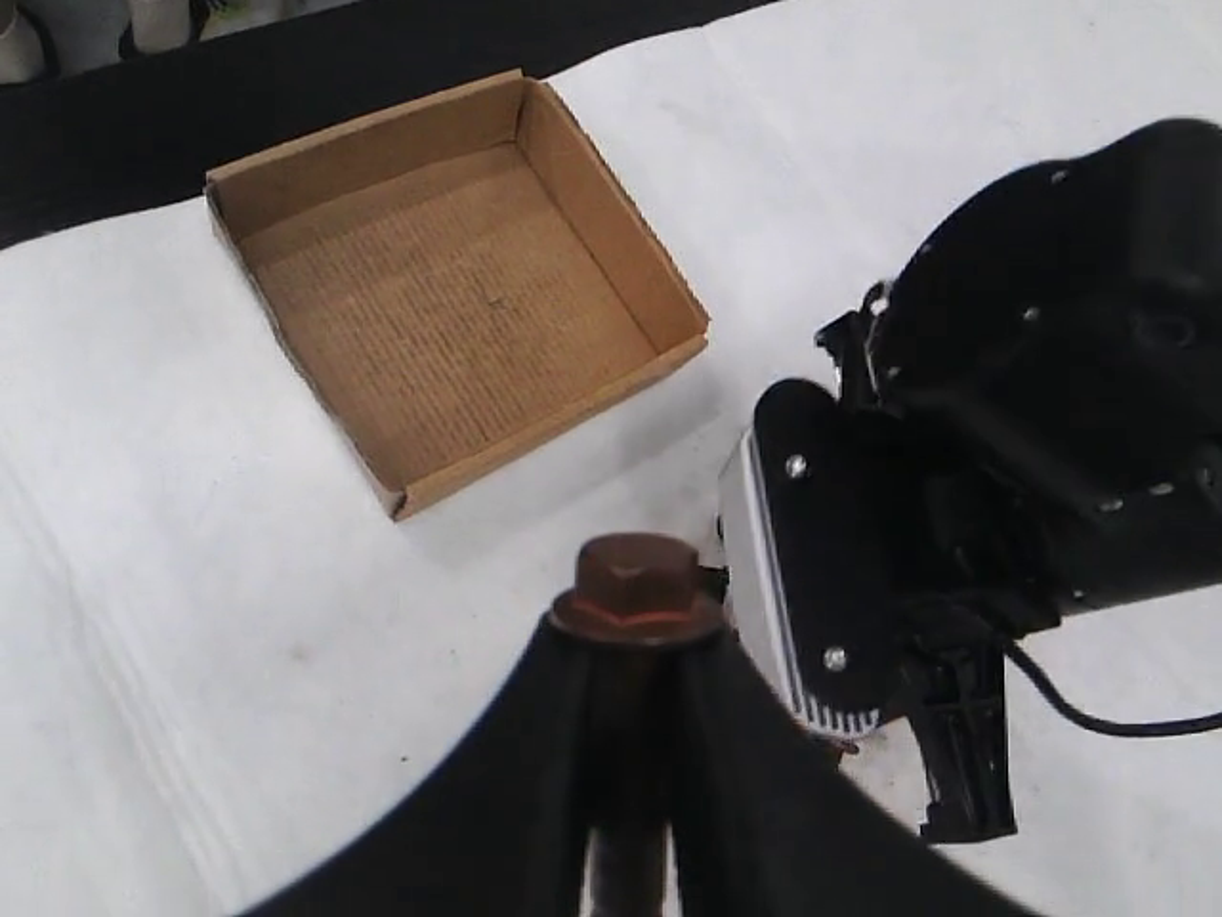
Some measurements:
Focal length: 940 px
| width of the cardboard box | 16.5 cm |
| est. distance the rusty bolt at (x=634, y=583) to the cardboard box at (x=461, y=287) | 34.0 cm |
